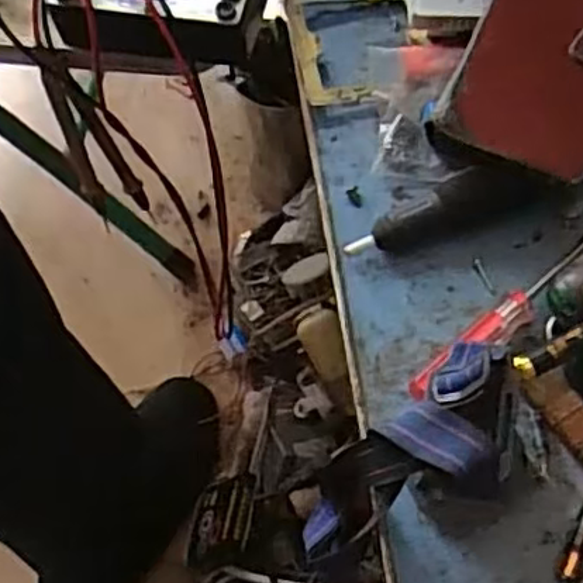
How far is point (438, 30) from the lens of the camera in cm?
48.7

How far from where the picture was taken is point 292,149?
1.029 metres

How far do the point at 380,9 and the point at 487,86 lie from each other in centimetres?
11.8

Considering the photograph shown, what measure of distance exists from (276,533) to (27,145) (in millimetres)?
471

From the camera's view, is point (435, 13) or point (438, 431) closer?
point (438, 431)

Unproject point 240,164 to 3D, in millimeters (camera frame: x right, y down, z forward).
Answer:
(-60, -156, 1073)

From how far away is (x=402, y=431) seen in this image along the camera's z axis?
0.318 meters

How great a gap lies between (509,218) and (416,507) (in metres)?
0.168

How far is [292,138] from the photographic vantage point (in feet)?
3.362

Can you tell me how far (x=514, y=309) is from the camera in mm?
417

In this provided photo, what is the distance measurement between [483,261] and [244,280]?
45.9 centimetres

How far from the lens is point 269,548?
82.6 centimetres

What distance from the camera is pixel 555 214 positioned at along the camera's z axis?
17.56 inches

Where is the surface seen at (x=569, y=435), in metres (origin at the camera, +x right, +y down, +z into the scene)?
(0.135, 0.070, 0.390)

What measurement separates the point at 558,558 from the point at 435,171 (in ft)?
0.718

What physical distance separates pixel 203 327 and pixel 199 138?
262 millimetres

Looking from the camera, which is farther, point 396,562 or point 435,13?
point 435,13

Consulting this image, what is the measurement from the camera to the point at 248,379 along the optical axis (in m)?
0.916

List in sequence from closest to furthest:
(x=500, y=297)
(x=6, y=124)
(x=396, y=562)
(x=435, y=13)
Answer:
(x=396, y=562) → (x=500, y=297) → (x=435, y=13) → (x=6, y=124)

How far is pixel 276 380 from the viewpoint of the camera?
2.931ft

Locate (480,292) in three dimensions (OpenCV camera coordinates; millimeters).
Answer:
(100, 0, 435)

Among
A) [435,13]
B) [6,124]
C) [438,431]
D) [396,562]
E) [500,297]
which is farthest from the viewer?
[6,124]

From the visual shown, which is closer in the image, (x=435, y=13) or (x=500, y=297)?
(x=500, y=297)
